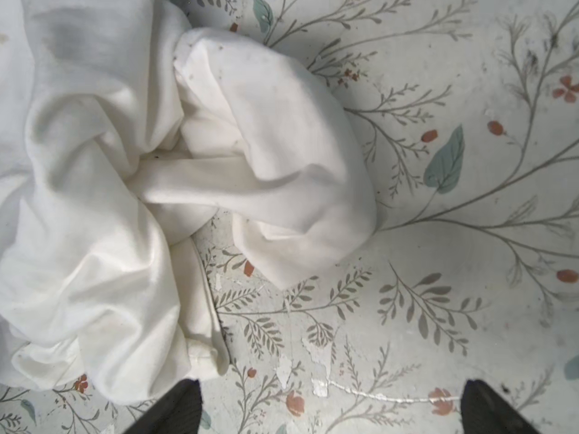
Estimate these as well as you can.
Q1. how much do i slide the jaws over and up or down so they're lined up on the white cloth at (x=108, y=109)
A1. 11.0 cm to the left, then 6.5 cm up.

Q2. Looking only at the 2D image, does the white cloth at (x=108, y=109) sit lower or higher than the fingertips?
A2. Higher.

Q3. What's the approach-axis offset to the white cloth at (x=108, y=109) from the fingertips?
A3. ~10.0 cm.

